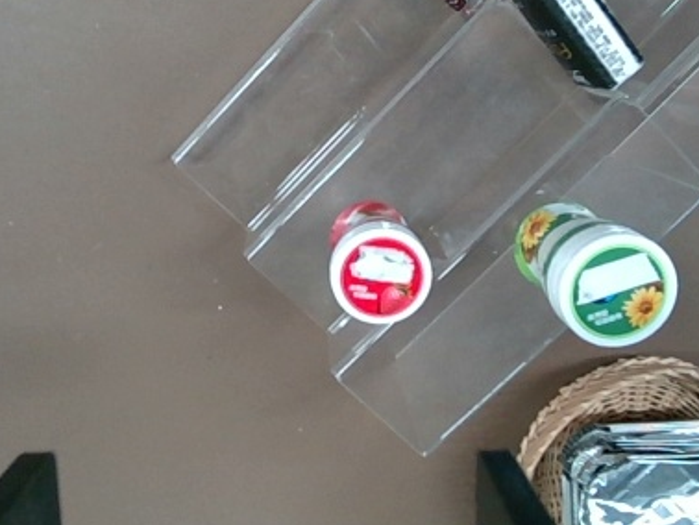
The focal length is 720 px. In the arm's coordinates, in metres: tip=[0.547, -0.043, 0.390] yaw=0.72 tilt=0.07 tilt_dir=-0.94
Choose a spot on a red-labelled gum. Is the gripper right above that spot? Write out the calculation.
Red-labelled gum: at (378, 267)
Where the gripper would land: (307, 180)
Error right in the picture ≈ 0.041 m
Error up in the picture ≈ -0.023 m
Picture right, in the arm's axes = (cos(yaw), sin(yaw)) = (cos(0.72), sin(0.72)) = (0.752, 0.659)
Picture up, in the arm's axes = (-sin(yaw), cos(yaw)) = (-0.659, 0.752)
Move = error right × picture right + error up × picture up = 0.041 × (0.752, 0.659) + (-0.023) × (-0.659, 0.752) = (0.046, 0.010) m
Goal = tip + move = (0.547, -0.043) + (0.046, 0.010) = (0.593, -0.033) m
Length of the move = √(0.046² + 0.010²) = 0.047 m
Lined up (within 0.02 m)? 0.047 ≥ 0.02, so no
